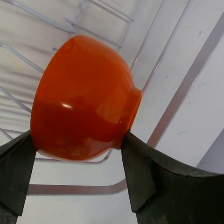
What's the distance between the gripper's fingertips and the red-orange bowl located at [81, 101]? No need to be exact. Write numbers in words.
Forty-two millimetres.

